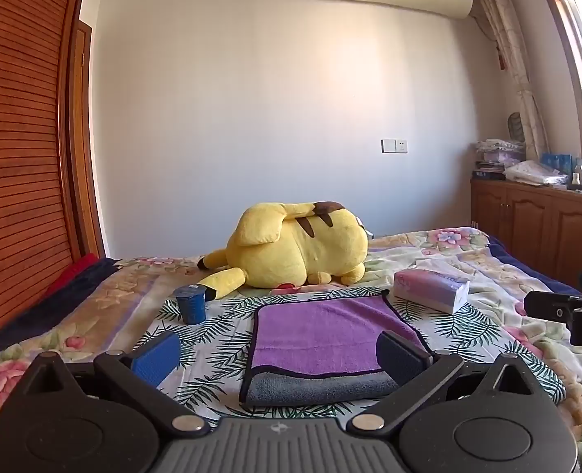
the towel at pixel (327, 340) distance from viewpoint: 1.6 ft
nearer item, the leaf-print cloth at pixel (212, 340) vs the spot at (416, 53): The leaf-print cloth at pixel (212, 340)
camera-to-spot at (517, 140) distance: 5.3 ft
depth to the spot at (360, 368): 1.3 ft
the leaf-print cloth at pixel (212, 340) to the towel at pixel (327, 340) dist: 0.7 ft
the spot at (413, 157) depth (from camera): 5.8 ft
